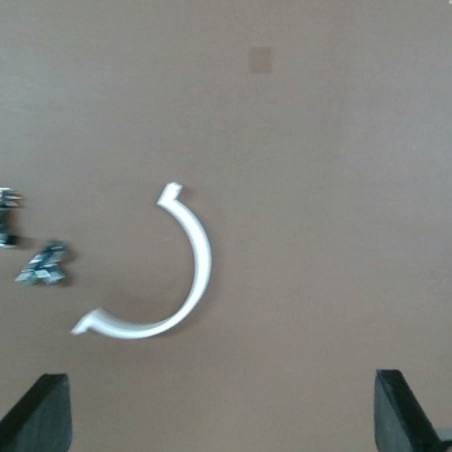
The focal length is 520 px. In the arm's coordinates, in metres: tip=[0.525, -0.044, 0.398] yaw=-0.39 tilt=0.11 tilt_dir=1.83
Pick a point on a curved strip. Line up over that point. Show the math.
Curved strip: at (100, 322)
Going straight down, the gripper lands at: (273, 243)
Offset right in the picture ~ -0.194 m
Offset up in the picture ~ -0.083 m
Picture right, in the arm's axes = (cos(yaw), sin(yaw)) = (cos(-0.39), sin(-0.39)) = (0.925, -0.380)
Picture up, in the arm's axes = (-sin(yaw), cos(yaw)) = (0.380, 0.925)
Move = offset right * picture right + offset up * picture up = -0.194 * (0.925, -0.380) + (-0.083) * (0.380, 0.925) = (-0.211, -0.003) m
Goal = tip + move = (0.525, -0.044) + (-0.211, -0.003) = (0.314, -0.047) m
Distance to move = sqrt((-0.211)**2 + (-0.003)**2) = 0.211 m
Lined up before moving (within 0.02 m)? 0.211 >= 0.02, so no
